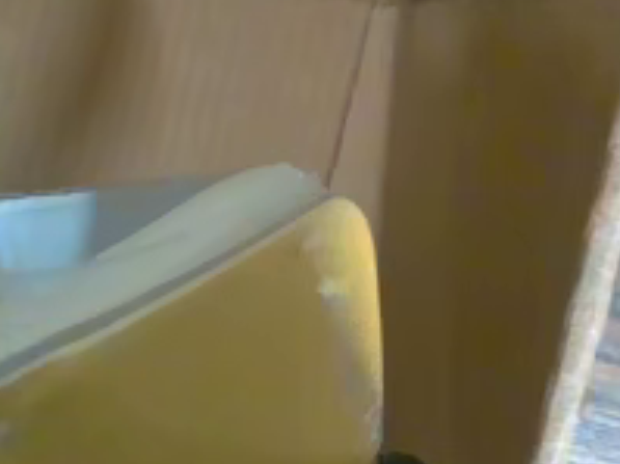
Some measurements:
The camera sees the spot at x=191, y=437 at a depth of 76 mm.
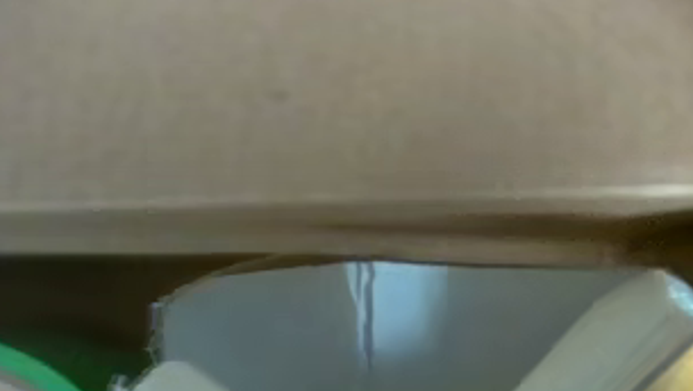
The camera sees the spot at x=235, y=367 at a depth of 80 mm.
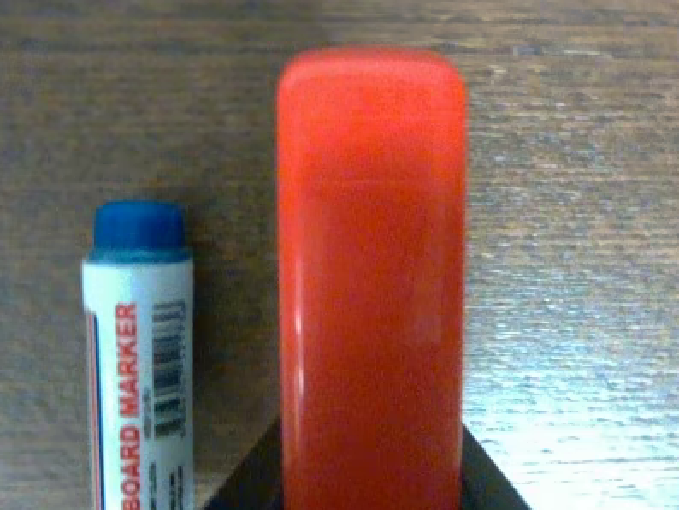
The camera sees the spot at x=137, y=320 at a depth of 82 mm.
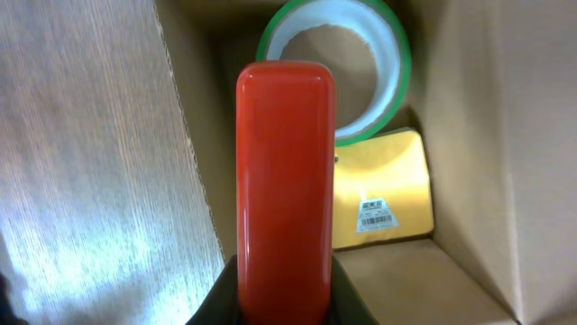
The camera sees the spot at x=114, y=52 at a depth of 226 mm.
